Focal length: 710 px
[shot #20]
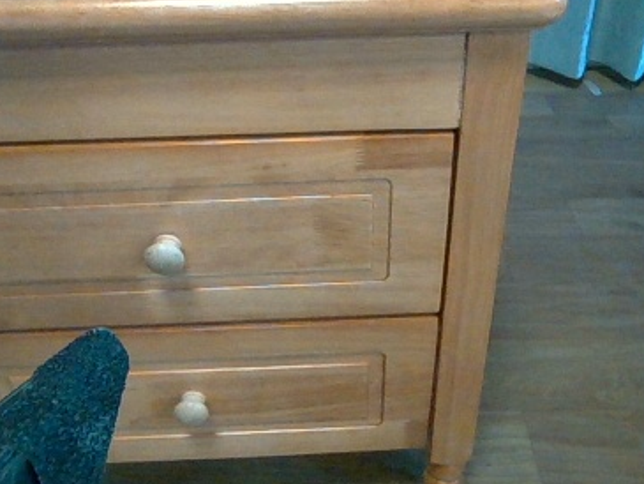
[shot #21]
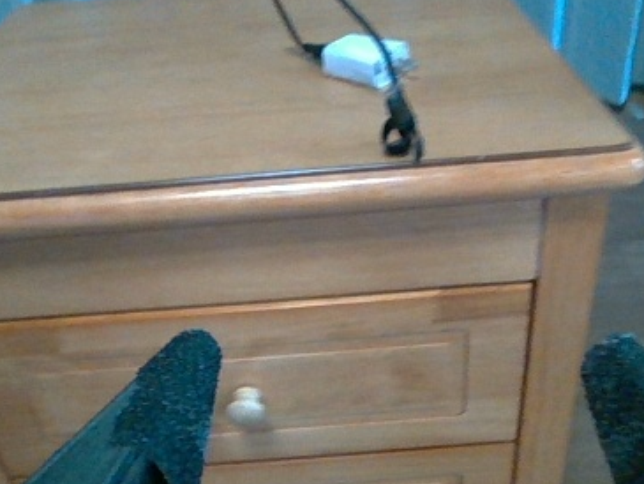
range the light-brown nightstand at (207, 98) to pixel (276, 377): 18.8 cm.
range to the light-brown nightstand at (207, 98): 45.9 cm.
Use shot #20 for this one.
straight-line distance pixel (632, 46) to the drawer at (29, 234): 128.5 cm.
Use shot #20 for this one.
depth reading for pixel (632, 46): 137.2 cm.
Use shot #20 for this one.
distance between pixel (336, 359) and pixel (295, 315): 5.4 cm.
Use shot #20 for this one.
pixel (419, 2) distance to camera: 36.7 cm.
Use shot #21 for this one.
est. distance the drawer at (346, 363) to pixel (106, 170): 19.2 cm.
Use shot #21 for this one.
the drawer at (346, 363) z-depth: 45.8 cm.
